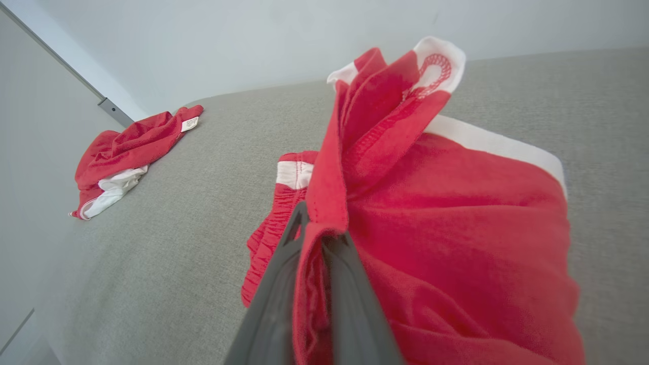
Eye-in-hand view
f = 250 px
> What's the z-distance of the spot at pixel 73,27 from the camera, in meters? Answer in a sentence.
From the lens, the spot at pixel 73,27 is about 0.746 meters away.
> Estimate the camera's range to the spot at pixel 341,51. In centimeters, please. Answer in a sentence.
From where the picture was taken, the spot at pixel 341,51 is about 48.0 centimeters away.
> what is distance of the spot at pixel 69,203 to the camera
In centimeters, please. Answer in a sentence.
The spot at pixel 69,203 appears at a camera distance of 84.7 centimeters.
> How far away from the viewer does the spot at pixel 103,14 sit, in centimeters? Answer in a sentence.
In camera coordinates, the spot at pixel 103,14 has a depth of 65.5 centimeters.
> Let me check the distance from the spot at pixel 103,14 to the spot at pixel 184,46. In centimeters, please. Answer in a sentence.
Taking depth into account, the spot at pixel 103,14 and the spot at pixel 184,46 are 28.6 centimeters apart.
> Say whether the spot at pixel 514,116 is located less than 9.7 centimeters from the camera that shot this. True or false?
false
